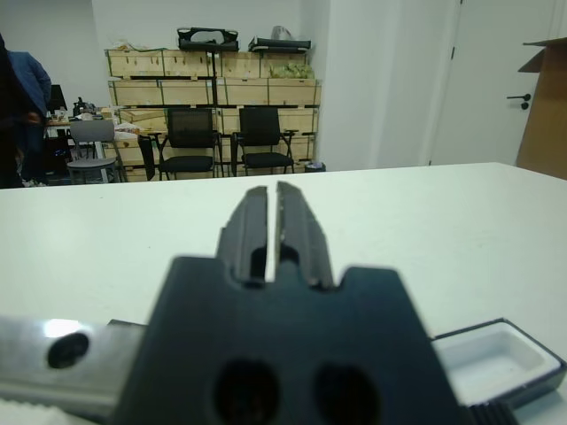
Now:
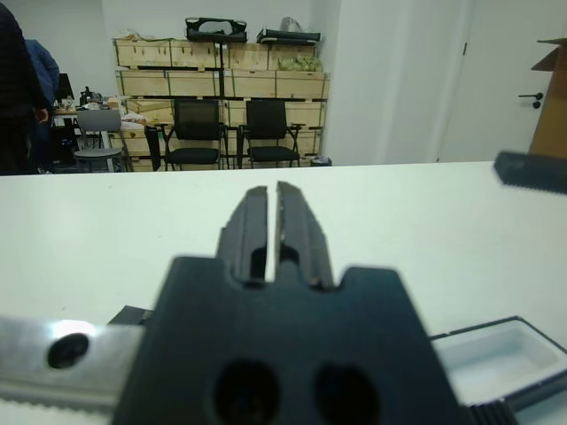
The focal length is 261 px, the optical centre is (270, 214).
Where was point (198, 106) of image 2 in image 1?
[191, 115]
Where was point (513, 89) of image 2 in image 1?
[500, 91]
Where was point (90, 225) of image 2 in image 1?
[81, 237]
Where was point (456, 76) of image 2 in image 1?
[445, 80]
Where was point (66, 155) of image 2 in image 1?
[59, 166]
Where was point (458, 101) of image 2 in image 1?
[447, 104]
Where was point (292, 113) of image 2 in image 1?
[285, 120]
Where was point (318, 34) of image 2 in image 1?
[308, 42]
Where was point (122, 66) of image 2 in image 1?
[115, 77]
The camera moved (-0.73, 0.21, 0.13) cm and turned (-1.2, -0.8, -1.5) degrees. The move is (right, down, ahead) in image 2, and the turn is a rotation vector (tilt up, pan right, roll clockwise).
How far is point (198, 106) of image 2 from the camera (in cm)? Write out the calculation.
Same point in image 1: (191, 115)
Lens distortion: small
With the camera's turn undone = (191, 115) rotated by (1.2, 0.8, 1.5) degrees = (197, 107)
Disparity in x = 197 - 198 = -1 px, too small to triangulate
Depth ≈ 234.1 cm
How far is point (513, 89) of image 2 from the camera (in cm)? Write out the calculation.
Same point in image 1: (500, 91)
Lens distortion: too large to triangulate
Depth ≈ 166.8 cm
